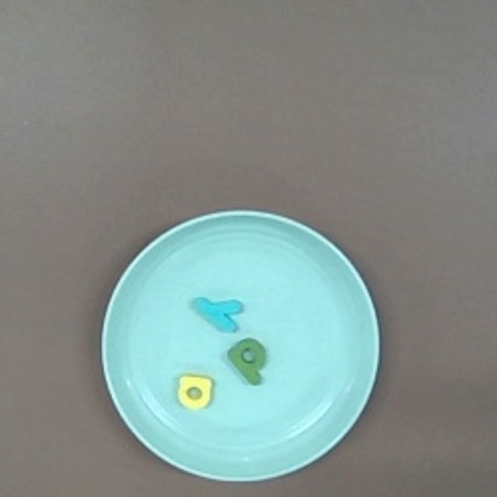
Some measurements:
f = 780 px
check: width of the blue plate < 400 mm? yes
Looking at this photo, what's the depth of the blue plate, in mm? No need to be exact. approximately 573 mm
